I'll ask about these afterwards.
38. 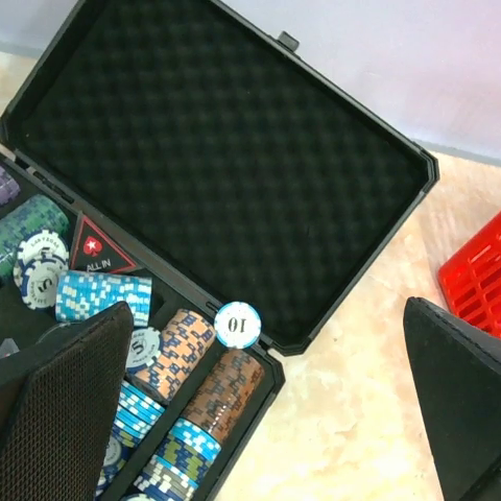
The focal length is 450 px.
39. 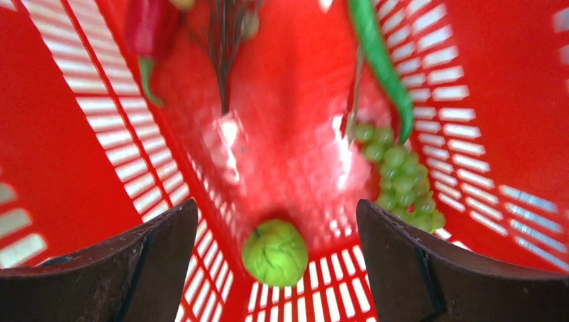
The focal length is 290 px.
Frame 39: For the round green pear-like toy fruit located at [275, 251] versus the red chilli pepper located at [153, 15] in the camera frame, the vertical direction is down.
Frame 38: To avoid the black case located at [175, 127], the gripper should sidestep right.
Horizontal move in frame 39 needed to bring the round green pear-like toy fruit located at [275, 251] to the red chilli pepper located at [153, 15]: left.
